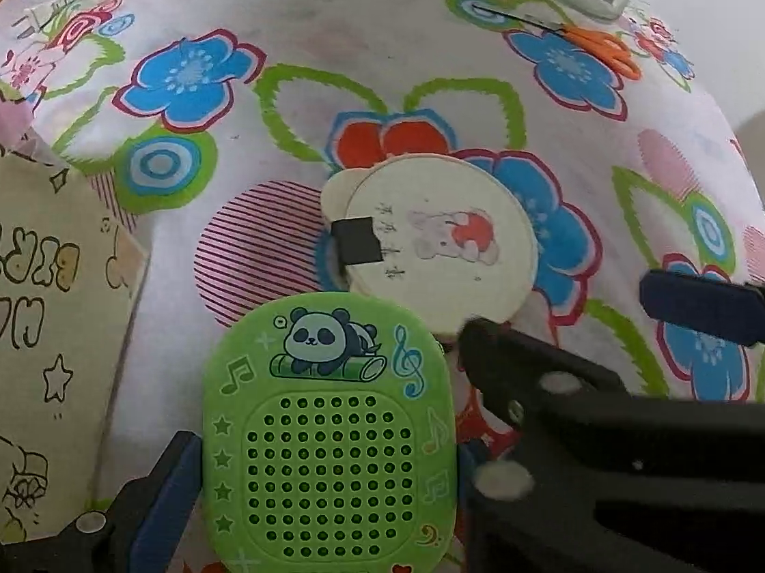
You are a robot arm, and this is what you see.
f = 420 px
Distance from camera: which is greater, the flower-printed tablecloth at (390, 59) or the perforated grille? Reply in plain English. Looks like the flower-printed tablecloth.
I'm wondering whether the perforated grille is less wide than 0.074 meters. yes
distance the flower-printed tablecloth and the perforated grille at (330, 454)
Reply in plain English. Best guess: 0.188 meters.
